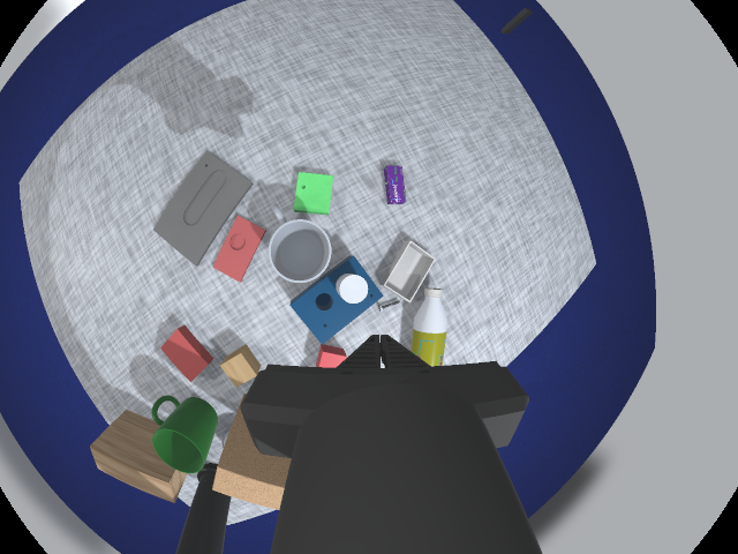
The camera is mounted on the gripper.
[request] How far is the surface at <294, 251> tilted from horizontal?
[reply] 0 deg
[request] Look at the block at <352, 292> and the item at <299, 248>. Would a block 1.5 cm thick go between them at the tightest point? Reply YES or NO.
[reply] NO
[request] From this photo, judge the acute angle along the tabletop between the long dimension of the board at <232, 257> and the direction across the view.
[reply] 62 deg
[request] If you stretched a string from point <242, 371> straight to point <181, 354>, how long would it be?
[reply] 11.1 cm
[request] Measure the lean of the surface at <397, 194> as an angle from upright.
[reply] 90 deg
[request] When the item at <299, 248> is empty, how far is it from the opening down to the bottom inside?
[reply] 7.6 cm
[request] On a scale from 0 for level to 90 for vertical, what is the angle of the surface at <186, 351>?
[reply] 1 deg
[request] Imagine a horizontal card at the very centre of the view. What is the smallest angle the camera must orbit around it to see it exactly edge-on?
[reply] 76 deg
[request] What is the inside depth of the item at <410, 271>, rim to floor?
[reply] 2.2 cm
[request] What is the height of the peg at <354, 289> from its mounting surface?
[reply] 4.0 cm
